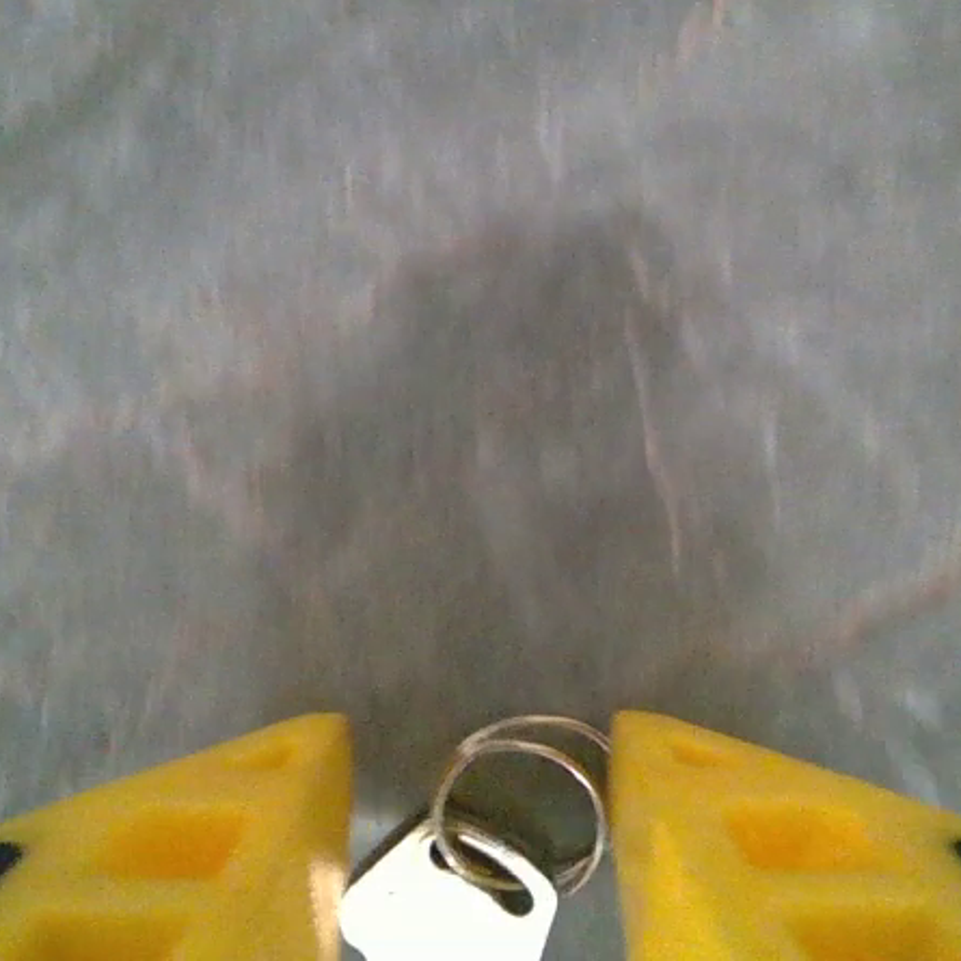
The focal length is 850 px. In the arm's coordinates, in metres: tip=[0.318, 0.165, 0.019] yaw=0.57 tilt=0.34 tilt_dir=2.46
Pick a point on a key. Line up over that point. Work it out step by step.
Key: pixel (428, 901)
Where the gripper would land: (485, 738)
Error right in the picture ~ -0.007 m
Error up in the picture ~ -0.020 m
Picture right, in the arm's axes = (cos(yaw), sin(yaw)) = (cos(0.57), sin(0.57)) = (0.842, 0.540)
Picture up, in the arm's axes = (-sin(yaw), cos(yaw)) = (-0.540, 0.842)
Move = error right * picture right + error up * picture up = -0.007 * (0.842, 0.540) + (-0.020) * (-0.540, 0.842) = (0.005, -0.021) m
New position = tip + move = (0.318, 0.165) + (0.005, -0.021) = (0.323, 0.144) m
Distance to move = sqrt(0.005**2 + (-0.021)**2) = 0.022 m
Lined up already (within 0.02 m)? 0.022 >= 0.02, so no
